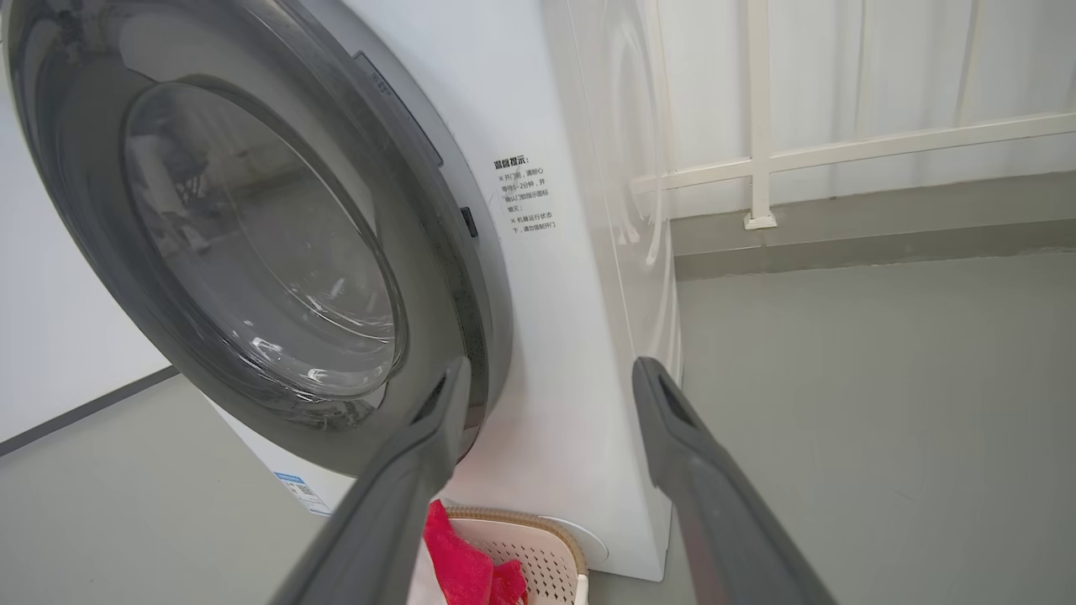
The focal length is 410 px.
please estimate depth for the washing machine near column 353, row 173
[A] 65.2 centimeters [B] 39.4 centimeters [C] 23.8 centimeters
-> C
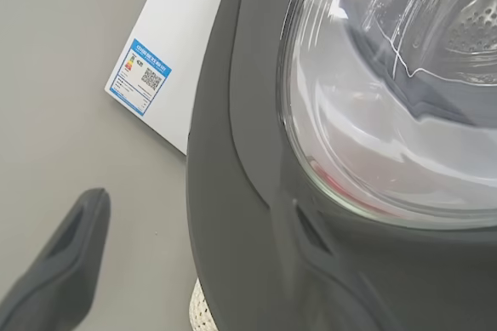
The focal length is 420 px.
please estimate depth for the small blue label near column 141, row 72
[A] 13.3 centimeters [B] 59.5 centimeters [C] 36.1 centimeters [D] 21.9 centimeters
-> B
